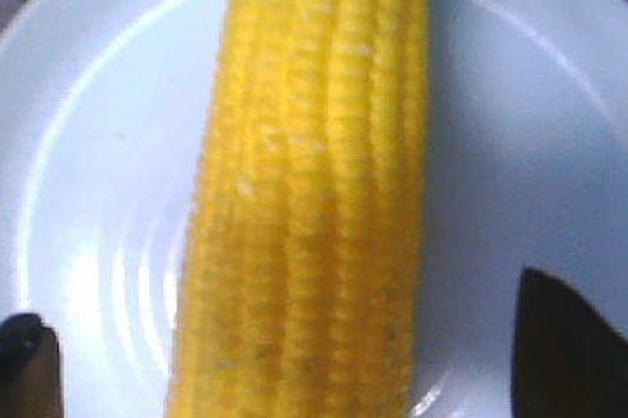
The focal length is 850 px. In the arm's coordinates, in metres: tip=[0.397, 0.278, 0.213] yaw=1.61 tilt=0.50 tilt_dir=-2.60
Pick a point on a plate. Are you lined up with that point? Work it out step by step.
Plate: at (580, 165)
Going straight down, the gripper lands at: (355, 322)
Offset right in the picture ≈ 0.043 m
Offset up in the picture ≈ 0.029 m
Picture right, in the arm's axes = (cos(yaw), sin(yaw)) = (cos(1.61), sin(1.61)) = (-0.039, 0.999)
Picture up, in the arm's axes = (-sin(yaw), cos(yaw)) = (-0.999, -0.039)
Move = offset right * picture right + offset up * picture up = 0.043 * (-0.039, 0.999) + 0.029 * (-0.999, -0.039) = (-0.031, 0.042) m
New position = tip + move = (0.397, 0.278) + (-0.031, 0.042) = (0.366, 0.320) m
Distance to move = sqrt((-0.031)^2 + 0.042^2) = 0.052 m
Lined up (within 0.02 m)? 0.052 >= 0.02, so no
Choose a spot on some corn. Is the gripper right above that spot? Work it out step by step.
Corn: at (287, 406)
Going straight down, the gripper lands at: (355, 322)
Offset right in the picture ≈ -0.014 m
Offset up in the picture ≈ -0.015 m
Picture right, in the arm's axes = (cos(yaw), sin(yaw)) = (cos(1.61), sin(1.61)) = (-0.039, 0.999)
Picture up, in the arm's axes = (-sin(yaw), cos(yaw)) = (-0.999, -0.039)
Move = offset right * picture right + offset up * picture up = -0.014 * (-0.039, 0.999) + (-0.015) * (-0.999, -0.039) = (0.016, -0.013) m
New position = tip + move = (0.397, 0.278) + (0.016, -0.013) = (0.413, 0.265) m
Distance to move = sqrt(0.016^2 + (-0.013)^2) = 0.021 m
Lined up (within 0.02 m)? 0.021 >= 0.02, so no
